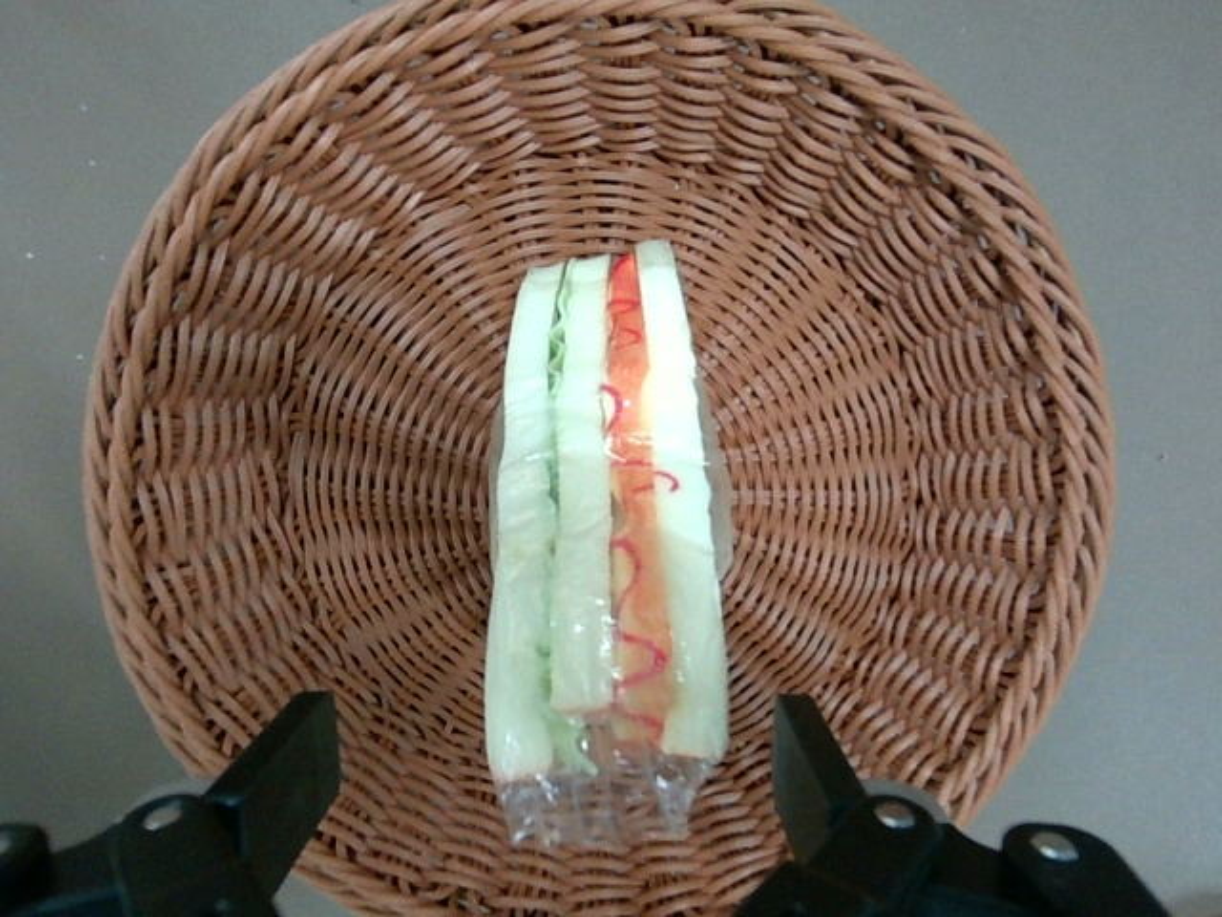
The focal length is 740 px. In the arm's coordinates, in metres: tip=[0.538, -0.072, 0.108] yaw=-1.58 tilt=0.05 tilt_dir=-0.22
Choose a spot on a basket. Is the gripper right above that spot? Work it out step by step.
Basket: pixel (230, 383)
Spot straight below the gripper: (561, 705)
Error right in the image ≈ -0.108 m
Error up in the image ≈ 0.072 m
Image right, in the arm's axes = (cos(yaw), sin(yaw)) = (cos(-1.58), sin(-1.58)) = (-0.009, -1.000)
Image up, in the arm's axes = (-sin(yaw), cos(yaw)) = (1.000, -0.009)
Move = error right × image right + error up × image up = -0.108 × (-0.009, -1.000) + 0.072 × (1.000, -0.009) = (0.073, 0.107) m
Target = tip + move = (0.538, -0.072) + (0.073, 0.107) = (0.611, 0.035) m
Length of the move = √(0.073² + 0.107²) = 0.130 m
Lined up (within 0.02 m)? 0.130 ≥ 0.02, so no
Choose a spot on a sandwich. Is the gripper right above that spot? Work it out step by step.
Sandwich: pixel (608, 499)
Spot straight below the gripper: (561, 705)
Error right in the image ≈ 0.011 m
Error up in the image ≈ 0.045 m
Image right, in the arm's axes = (cos(yaw), sin(yaw)) = (cos(-1.58), sin(-1.58)) = (-0.009, -1.000)
Image up, in the arm's axes = (-sin(yaw), cos(yaw)) = (1.000, -0.009)
Move = error right × image right + error up × image up = 0.011 × (-0.009, -1.000) + 0.045 × (1.000, -0.009) = (0.045, -0.011) m
Target = tip + move = (0.538, -0.072) + (0.045, -0.011) = (0.583, -0.083) m
Length of the move = √(0.045² + (-0.011)²) = 0.046 m
Lined up (within 0.02 m)? 0.046 ≥ 0.02, so no
